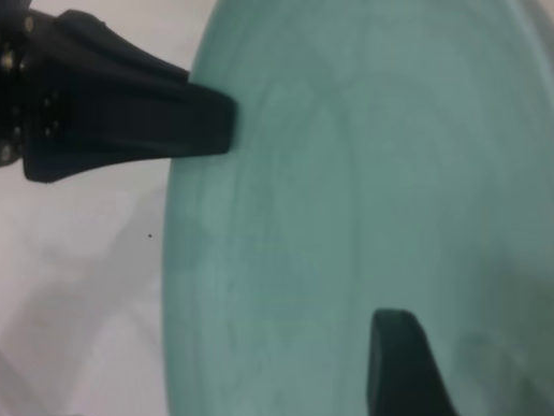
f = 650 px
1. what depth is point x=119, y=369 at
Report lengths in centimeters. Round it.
approx. 45 centimeters
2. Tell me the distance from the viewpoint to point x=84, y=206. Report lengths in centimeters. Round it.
approx. 54 centimeters
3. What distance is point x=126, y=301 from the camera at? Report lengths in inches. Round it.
approx. 18 inches
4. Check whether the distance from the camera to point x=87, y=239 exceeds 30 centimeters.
yes
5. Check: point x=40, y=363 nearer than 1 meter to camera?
yes
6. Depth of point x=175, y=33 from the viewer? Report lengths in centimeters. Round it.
approx. 52 centimeters
